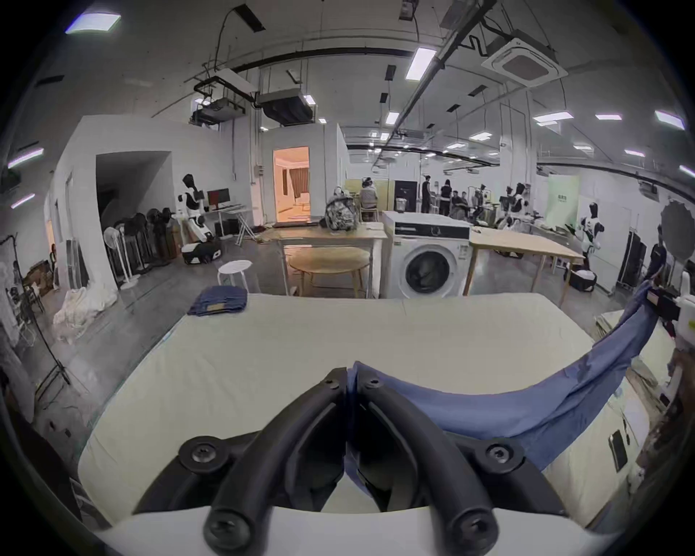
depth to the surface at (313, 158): 540 centimetres.
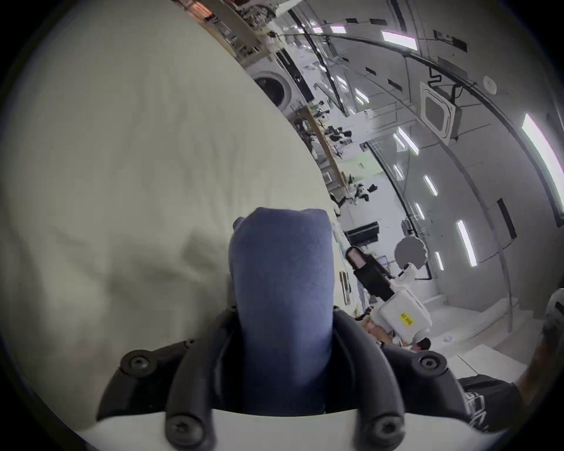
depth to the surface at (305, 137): 427 centimetres.
